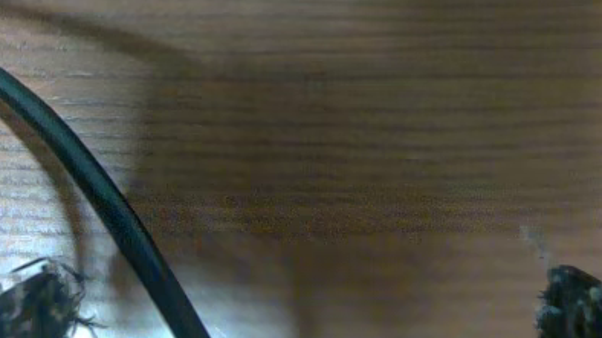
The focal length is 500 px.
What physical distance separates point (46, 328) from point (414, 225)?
0.279 feet

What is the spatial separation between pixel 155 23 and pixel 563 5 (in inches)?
4.08

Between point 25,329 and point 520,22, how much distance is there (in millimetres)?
128

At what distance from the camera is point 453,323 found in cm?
13.1

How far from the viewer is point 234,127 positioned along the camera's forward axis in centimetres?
12.1

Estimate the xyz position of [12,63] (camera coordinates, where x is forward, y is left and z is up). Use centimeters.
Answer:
(11.5, 6.9, 2.5)

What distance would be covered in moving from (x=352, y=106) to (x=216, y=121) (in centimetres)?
3.4

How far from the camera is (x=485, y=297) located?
0.430ft

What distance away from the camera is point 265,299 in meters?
0.126

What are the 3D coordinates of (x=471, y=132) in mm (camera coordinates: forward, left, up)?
(127, -43, 9)

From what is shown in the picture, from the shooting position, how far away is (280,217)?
0.408ft

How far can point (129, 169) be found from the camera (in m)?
0.120

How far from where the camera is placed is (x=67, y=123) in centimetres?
11.8

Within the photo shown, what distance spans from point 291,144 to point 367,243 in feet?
0.104

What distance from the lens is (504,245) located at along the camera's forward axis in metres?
0.130

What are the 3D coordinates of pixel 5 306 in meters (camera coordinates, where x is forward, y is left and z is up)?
(0.081, 0.048, -0.022)

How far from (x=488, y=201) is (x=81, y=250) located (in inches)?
4.03

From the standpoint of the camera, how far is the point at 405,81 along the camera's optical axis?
12.4 centimetres
